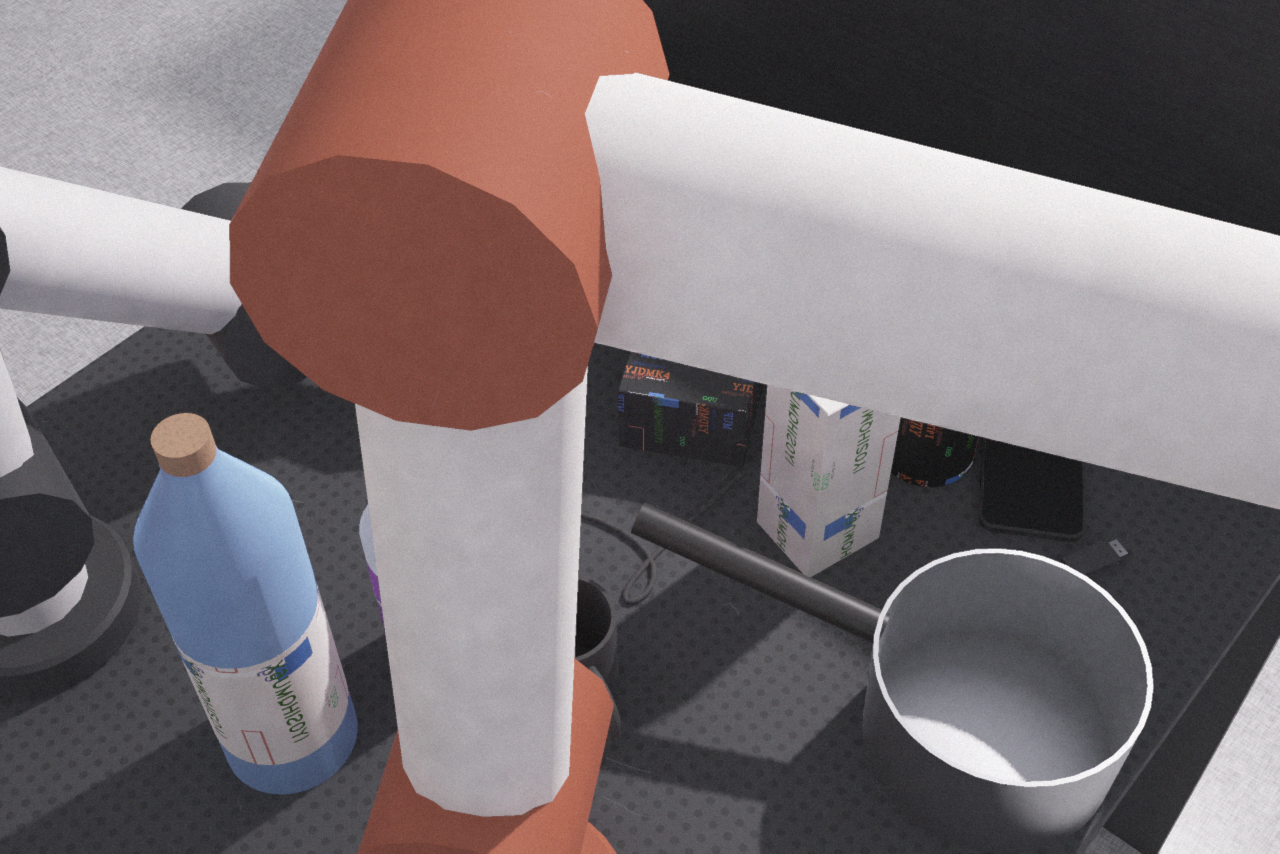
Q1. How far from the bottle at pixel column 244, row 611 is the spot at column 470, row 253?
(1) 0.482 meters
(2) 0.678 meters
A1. 1

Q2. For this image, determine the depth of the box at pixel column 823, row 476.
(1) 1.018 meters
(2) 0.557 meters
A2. 1

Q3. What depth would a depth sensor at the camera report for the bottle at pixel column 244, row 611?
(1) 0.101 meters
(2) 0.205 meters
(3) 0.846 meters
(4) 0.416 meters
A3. 3

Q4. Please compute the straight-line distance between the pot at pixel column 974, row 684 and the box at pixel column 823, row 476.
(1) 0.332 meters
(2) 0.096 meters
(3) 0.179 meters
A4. 3

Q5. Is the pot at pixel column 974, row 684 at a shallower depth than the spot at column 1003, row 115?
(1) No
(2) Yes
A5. 2

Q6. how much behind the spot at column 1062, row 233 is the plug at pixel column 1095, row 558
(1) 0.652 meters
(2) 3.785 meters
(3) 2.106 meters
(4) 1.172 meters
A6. 1

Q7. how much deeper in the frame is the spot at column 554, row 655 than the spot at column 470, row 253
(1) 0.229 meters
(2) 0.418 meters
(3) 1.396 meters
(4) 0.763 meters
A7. 1

